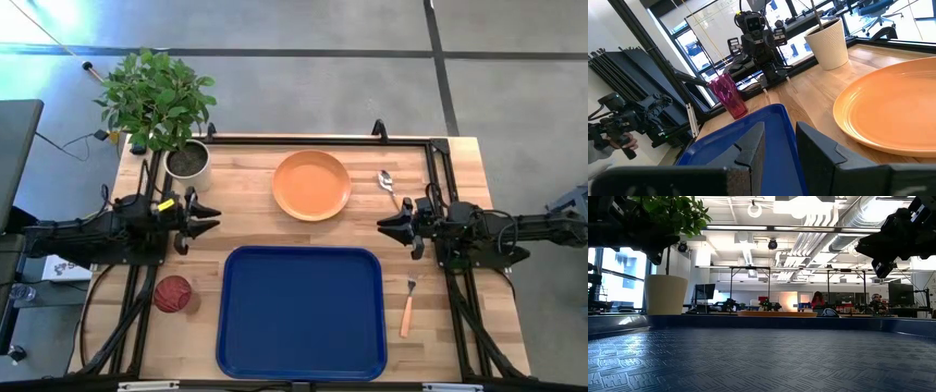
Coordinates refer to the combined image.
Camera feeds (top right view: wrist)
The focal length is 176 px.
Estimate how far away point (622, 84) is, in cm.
242.6
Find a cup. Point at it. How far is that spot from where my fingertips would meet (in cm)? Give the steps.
Where the fingertips would meet: at (780, 128), depth ≈ 10.9 cm
Cup: at (728, 95), depth ≈ 61.0 cm
Forward = object depth - fingertip depth = 61.0 - 10.9 = 50.1 cm
Right of the fingertips ≈ -13.2 cm
Down from the fingertips ≈ -3.0 cm
Distance = √(forward² + right² + down²) = √(50.1² + (-13.2)² + (-3.0)²) = 51.9 cm
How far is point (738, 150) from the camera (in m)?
0.068
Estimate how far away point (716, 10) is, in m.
3.254
